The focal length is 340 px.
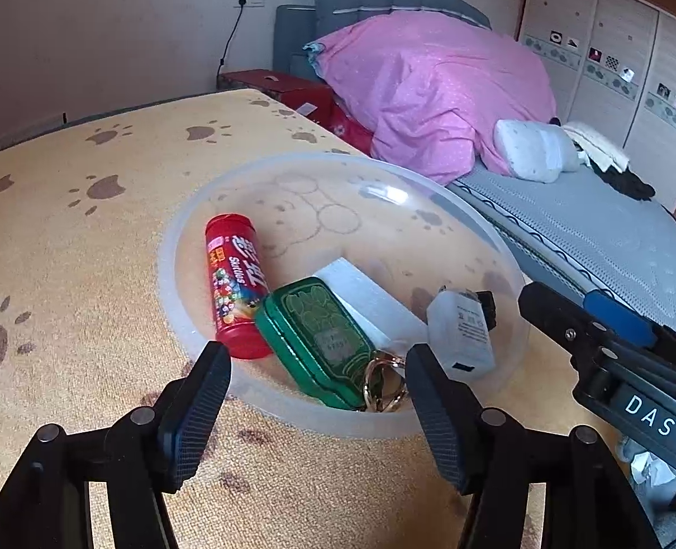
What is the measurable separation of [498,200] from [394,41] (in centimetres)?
79.0

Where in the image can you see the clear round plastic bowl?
(204,321)

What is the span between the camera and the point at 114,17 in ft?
2.987

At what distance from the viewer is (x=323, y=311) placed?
161mm

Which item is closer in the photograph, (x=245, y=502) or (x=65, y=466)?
(x=65, y=466)

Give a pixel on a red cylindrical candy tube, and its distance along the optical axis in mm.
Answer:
(234,287), 164 mm

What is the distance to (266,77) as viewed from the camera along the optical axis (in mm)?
1319

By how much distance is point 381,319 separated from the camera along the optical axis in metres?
0.176

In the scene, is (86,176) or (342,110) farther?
(342,110)

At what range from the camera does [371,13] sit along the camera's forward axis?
1423mm

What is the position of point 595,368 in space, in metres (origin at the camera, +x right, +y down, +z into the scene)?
(0.082, 0.030, 0.084)

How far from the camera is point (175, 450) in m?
0.066

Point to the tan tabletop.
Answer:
[53,259]

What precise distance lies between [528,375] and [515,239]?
0.935 metres

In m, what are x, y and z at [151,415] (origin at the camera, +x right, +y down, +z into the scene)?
(-0.045, 0.036, 0.071)

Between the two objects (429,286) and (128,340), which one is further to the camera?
(429,286)

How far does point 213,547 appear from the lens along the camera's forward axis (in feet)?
0.333

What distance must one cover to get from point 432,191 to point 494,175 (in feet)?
3.378

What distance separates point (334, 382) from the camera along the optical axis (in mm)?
138

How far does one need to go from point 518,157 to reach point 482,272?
1.099 metres

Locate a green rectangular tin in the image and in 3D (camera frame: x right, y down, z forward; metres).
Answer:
(324, 343), at (-0.006, 0.030, 0.146)
